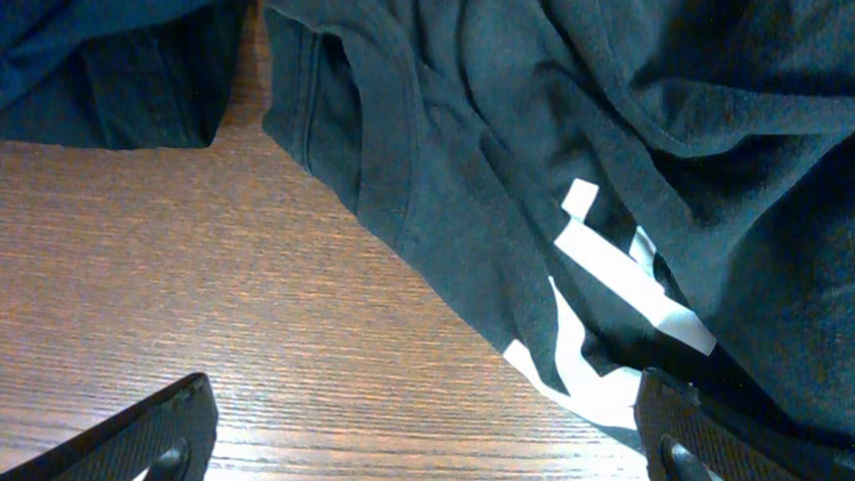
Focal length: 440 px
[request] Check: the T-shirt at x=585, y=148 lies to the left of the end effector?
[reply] nope
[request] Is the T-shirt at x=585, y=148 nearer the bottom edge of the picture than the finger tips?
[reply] nope
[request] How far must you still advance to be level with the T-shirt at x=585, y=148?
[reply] 94 millimetres
